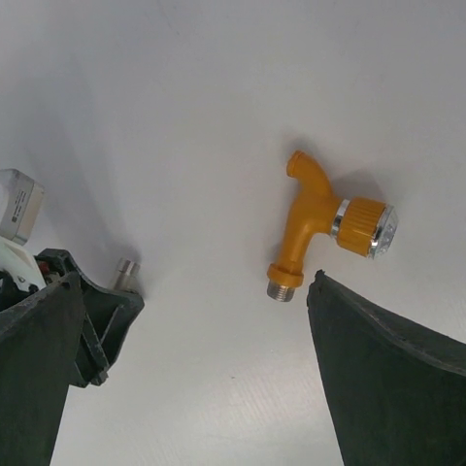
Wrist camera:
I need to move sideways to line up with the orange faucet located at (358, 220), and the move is four inches right.
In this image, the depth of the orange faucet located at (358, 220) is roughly eleven inches.
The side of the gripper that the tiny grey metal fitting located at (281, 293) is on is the right.
